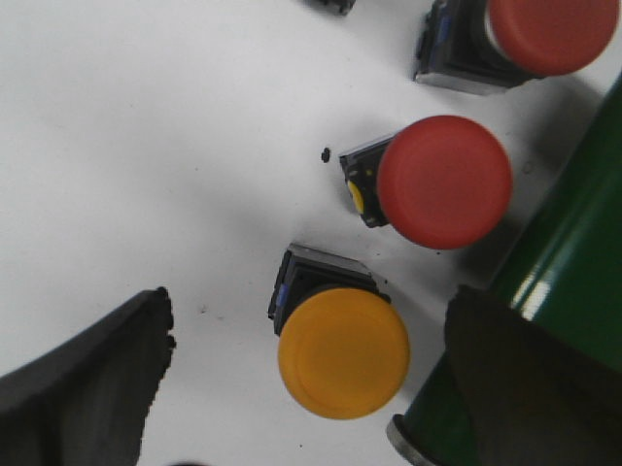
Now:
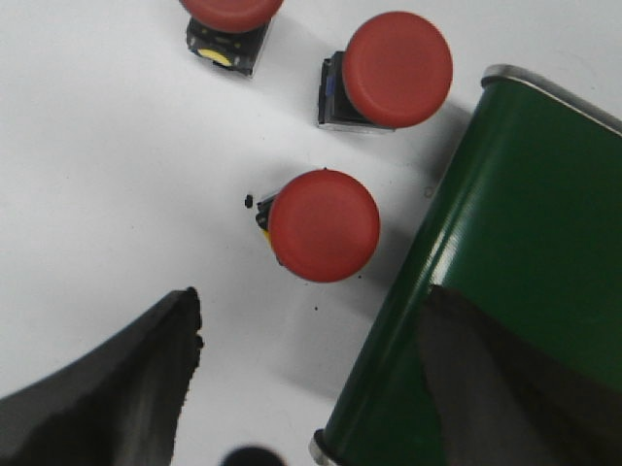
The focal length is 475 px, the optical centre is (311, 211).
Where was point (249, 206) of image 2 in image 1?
[326, 160]
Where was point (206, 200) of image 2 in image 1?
[280, 149]
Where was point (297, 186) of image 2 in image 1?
[419, 131]
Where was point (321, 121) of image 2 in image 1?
[423, 71]
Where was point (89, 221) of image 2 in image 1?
[151, 159]
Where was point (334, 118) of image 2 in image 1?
[445, 66]
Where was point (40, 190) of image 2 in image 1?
[101, 118]
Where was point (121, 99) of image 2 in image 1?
[200, 25]
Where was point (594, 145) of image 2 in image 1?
out of view
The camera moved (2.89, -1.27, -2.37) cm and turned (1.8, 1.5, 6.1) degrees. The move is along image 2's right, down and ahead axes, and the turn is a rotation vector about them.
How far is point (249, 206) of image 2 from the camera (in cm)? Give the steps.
Match in image 1: (326, 160)
Lens distortion: small
Without the rotation = (326, 160) rotated by (-1.8, -1.5, -6.1) degrees = (309, 174)
Disparity in x = 309 − 249 = 60 px
Pixels from centre = 309 − 311 = -2 px
Depth = (focal length × move right − pixels from centre × move ahead) ÷ disparity = (475 × 2.89 − (-2) × (-2.37)) ÷ 60 = (1372.75 − 4.74) ÷ 60 = 1368.01 ÷ 60 = 22.8 cm
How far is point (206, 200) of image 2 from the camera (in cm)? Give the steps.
Match in image 1: (280, 149)
Lens distortion: small
Without the rotation = (280, 149) rotated by (-1.8, -1.5, -6.1) degrees = (262, 168)
Disparity in x = 262 − 206 = 56 px
Pixels from centre = 262 − 311 = -49 px
Depth = (focal length × move right − pixels from centre × move ahead) ÷ disparity = (475 × 2.89 − (-49) × (-2.37)) ÷ 56 = (1372.75 − 116.13) ÷ 56 = 1256.62 ÷ 56 = 22.4 cm
